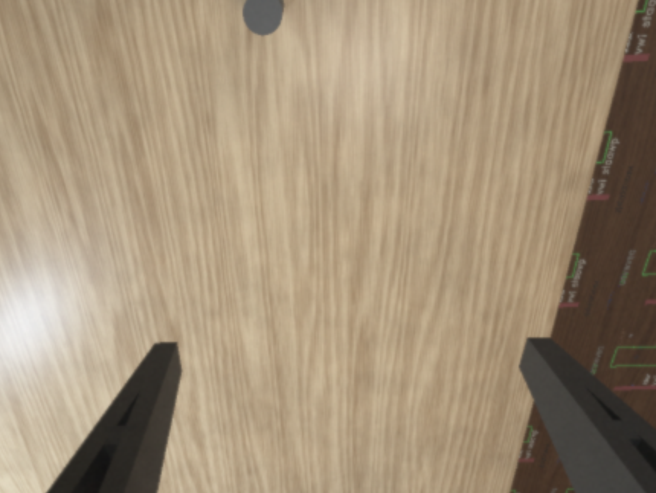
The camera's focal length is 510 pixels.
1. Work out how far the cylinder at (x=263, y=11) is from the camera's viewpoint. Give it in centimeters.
30.0cm
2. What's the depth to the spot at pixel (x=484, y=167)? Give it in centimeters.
43.0cm
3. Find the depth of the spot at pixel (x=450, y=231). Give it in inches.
18.0in
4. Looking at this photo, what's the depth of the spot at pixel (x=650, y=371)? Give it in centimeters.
144.1cm
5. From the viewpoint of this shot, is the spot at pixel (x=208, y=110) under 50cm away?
yep
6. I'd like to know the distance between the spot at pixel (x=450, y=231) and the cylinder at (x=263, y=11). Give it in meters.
0.248m
